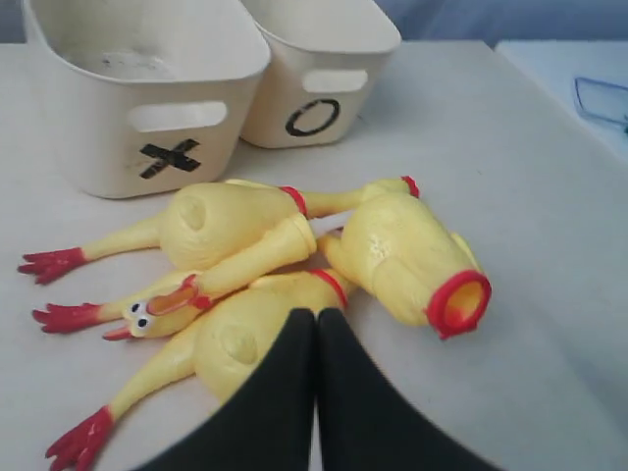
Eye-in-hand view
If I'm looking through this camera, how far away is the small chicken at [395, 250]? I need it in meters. Roughly 0.349 meters
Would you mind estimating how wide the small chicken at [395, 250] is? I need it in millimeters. Roughly 71 millimeters
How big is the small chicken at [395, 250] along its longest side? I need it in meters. Roughly 0.120 meters
